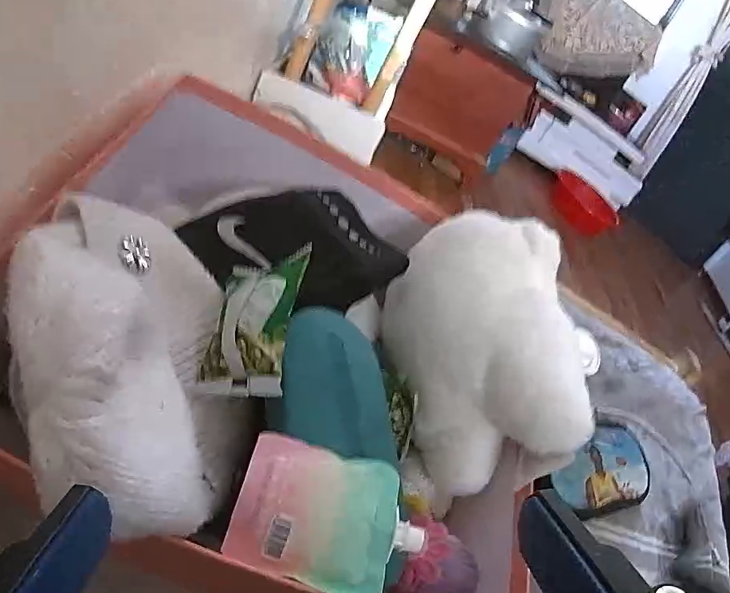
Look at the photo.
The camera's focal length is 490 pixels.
Input: Could you check if the surface at <505, 508> is closer to the camera than 70 centimetres? (Y/N)
Output: Y
Input: In this picture, how far from the camera is the surface at <243, 132>?
Output: 39.8 centimetres, roughly.
Input: how far away is the pink-green pouch from the camera in this shot
Output: I'd say 21.2 centimetres.
Input: Estimate the camera's range to the green snack bag at <257, 318>.
Output: 27.9 centimetres, roughly.
